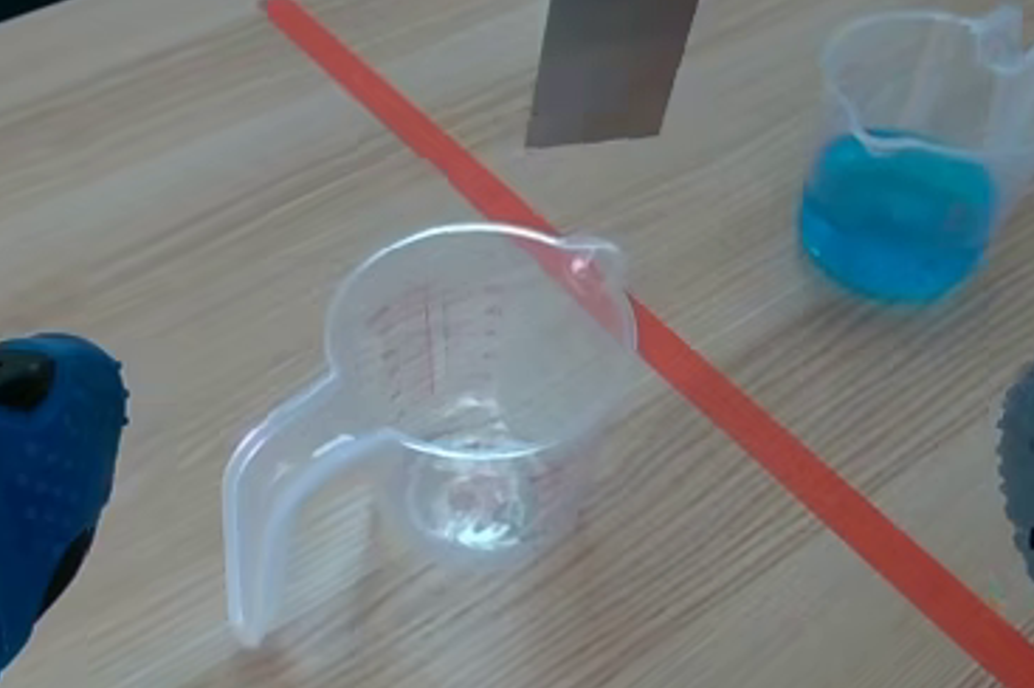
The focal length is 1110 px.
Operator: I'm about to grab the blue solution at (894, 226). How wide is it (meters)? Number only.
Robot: 0.073
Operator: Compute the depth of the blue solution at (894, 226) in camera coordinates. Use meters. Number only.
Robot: 0.428
